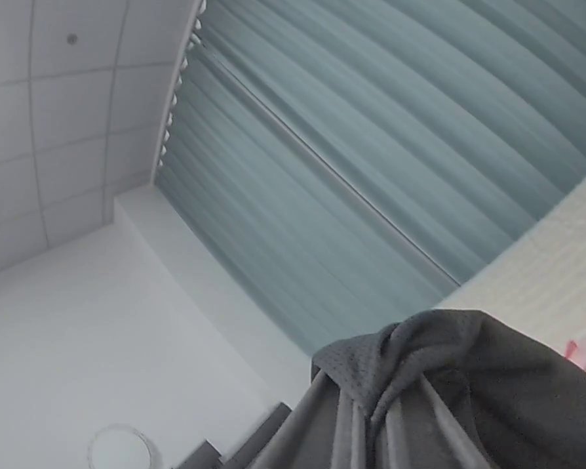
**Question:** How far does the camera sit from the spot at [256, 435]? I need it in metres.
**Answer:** 2.520 metres

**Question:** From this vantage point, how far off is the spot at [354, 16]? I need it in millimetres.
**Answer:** 1557 millimetres

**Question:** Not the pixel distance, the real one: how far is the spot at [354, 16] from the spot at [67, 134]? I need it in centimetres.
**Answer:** 220.9 centimetres

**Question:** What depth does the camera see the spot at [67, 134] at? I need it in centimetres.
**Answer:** 230.7 centimetres

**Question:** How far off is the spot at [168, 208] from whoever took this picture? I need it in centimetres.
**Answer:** 345.9 centimetres

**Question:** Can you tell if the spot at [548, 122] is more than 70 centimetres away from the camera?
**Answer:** yes

